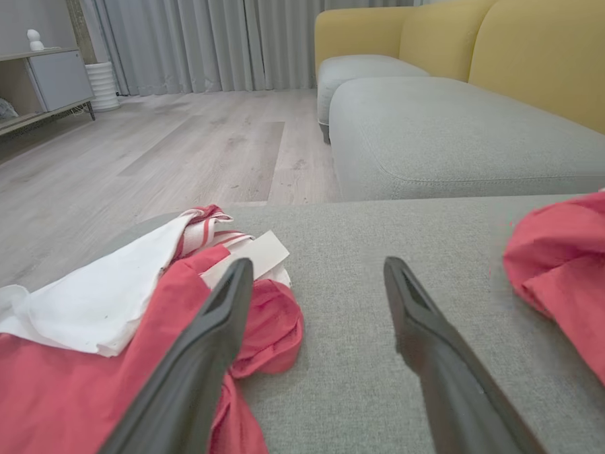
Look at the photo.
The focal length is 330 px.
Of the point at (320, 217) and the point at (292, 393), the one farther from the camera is the point at (320, 217).
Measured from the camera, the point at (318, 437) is 0.162 meters away.
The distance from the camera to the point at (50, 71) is 2.140 meters.
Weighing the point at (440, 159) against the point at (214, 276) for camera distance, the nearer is the point at (214, 276).
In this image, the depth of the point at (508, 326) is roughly 0.208 meters.
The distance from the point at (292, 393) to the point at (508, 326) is 0.149 meters.
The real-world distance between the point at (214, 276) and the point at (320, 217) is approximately 0.173 meters.
